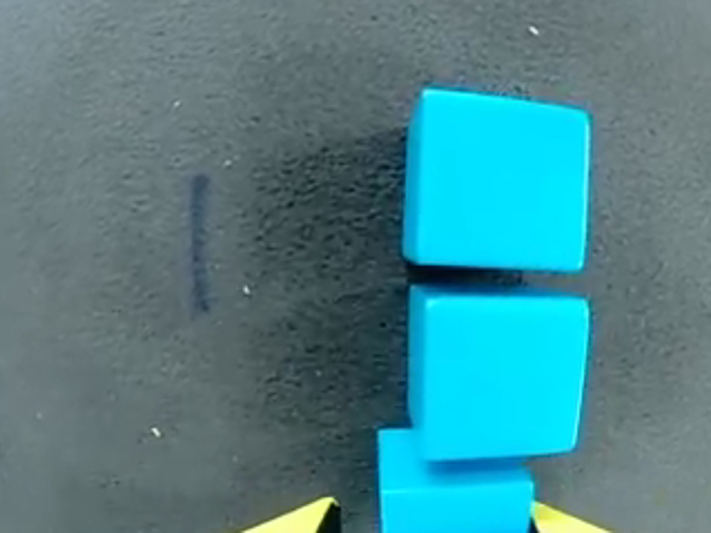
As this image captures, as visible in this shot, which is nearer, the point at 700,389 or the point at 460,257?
the point at 460,257

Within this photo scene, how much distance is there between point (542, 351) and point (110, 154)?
0.11 metres

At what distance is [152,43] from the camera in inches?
4.06

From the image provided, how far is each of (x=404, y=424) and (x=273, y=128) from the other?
0.08 meters

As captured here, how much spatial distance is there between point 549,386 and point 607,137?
0.220ft

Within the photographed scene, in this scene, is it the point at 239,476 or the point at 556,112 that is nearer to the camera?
the point at 556,112

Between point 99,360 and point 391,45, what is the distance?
0.10 metres

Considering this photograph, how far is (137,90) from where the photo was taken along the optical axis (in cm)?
10.4

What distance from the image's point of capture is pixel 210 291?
10.6 centimetres

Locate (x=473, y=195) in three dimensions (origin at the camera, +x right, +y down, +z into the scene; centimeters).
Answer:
(1.9, -1.2, 7.4)

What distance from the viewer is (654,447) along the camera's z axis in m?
0.11

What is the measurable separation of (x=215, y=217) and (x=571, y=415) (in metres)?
0.09

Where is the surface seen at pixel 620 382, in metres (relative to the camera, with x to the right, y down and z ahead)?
(0.069, 0.029, 0.106)

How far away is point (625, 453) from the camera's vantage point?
107mm

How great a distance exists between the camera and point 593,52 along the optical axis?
0.331 ft

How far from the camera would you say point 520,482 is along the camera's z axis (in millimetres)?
79

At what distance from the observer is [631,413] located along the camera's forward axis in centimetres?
10.6

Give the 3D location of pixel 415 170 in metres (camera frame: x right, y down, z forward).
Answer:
(0.010, -0.016, 0.078)

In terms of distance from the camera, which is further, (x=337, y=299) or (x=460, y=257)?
(x=337, y=299)

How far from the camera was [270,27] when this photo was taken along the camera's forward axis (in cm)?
10.3

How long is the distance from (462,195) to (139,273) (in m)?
0.08
